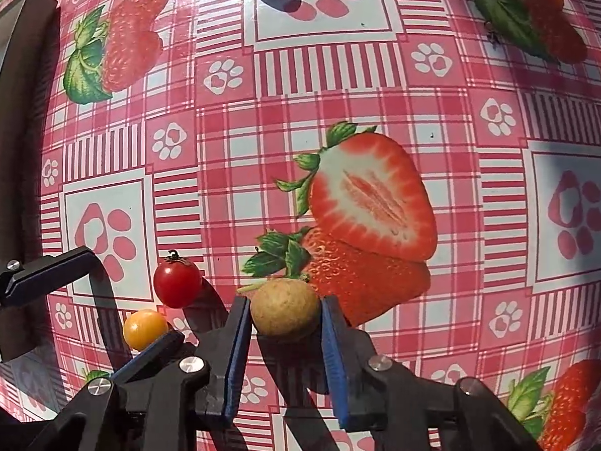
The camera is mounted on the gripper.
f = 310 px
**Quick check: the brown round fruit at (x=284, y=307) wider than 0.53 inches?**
yes

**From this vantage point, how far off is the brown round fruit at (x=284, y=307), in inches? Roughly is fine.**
4 inches from the camera.

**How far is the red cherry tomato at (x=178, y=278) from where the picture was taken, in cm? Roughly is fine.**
Maybe 12 centimeters.

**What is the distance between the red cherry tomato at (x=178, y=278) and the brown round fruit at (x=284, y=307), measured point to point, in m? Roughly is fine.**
roughly 0.05 meters

